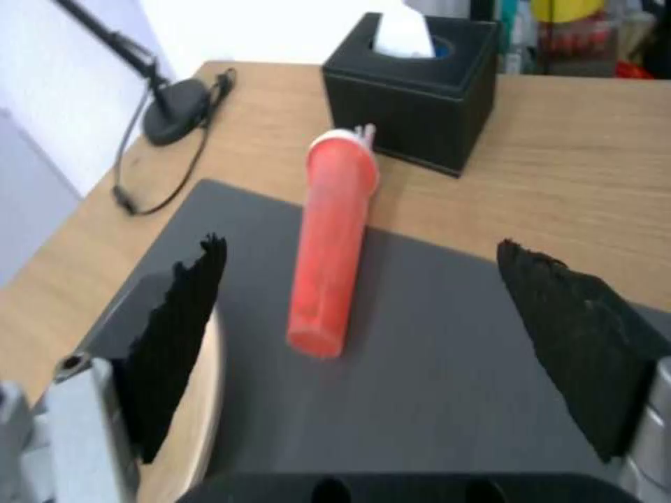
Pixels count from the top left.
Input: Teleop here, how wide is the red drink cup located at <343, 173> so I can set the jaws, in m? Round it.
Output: Around 0.06 m
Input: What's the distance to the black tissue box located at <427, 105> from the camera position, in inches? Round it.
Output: Around 16 in
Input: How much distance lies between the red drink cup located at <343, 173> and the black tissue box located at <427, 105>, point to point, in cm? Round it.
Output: Around 12 cm
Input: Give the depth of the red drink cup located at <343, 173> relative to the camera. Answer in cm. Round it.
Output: Around 38 cm
